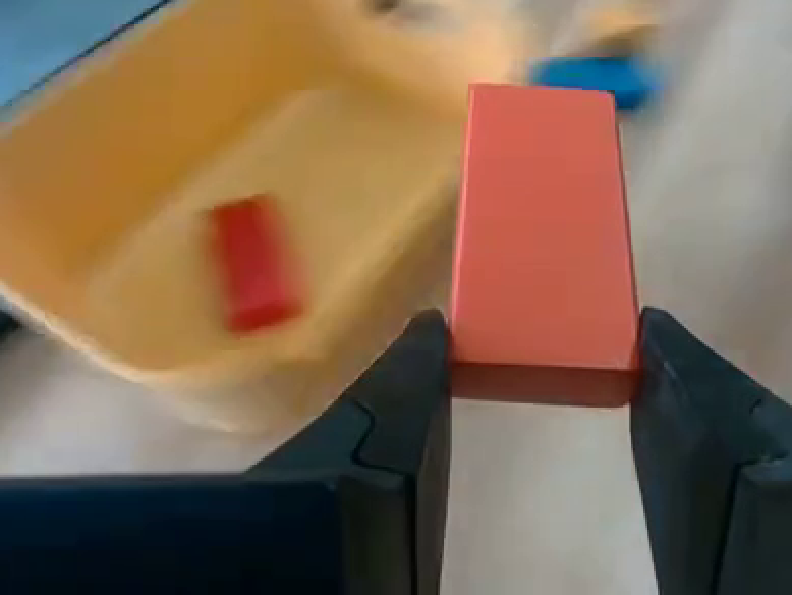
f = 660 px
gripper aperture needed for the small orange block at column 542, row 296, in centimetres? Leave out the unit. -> 2.9
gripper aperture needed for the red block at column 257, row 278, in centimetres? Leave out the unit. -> 2.8
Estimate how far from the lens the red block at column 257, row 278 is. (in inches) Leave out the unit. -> 10.6
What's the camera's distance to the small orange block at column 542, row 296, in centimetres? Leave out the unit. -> 10.5
